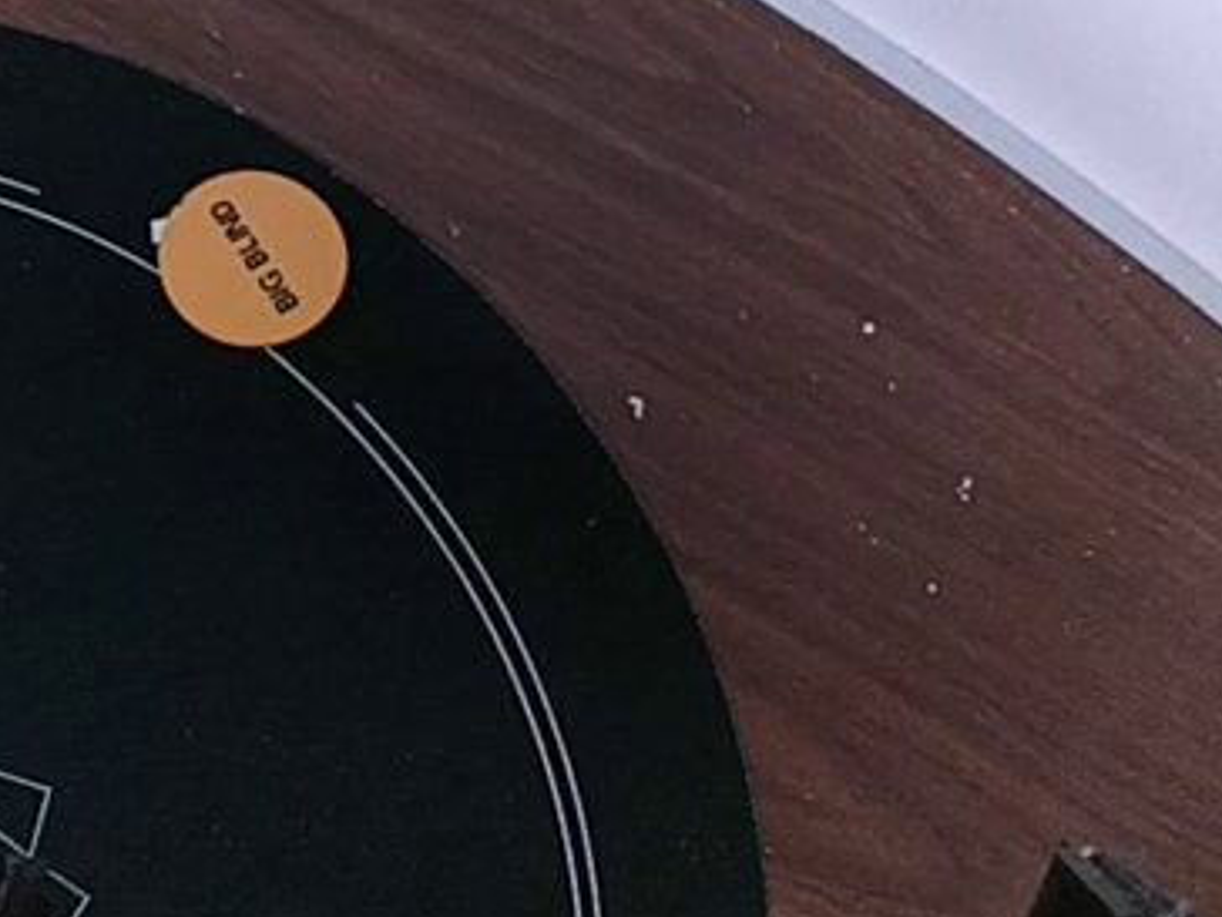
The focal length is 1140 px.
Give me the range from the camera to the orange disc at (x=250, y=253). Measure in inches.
About 11.2 inches.

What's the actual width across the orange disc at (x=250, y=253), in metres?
About 0.049 metres.

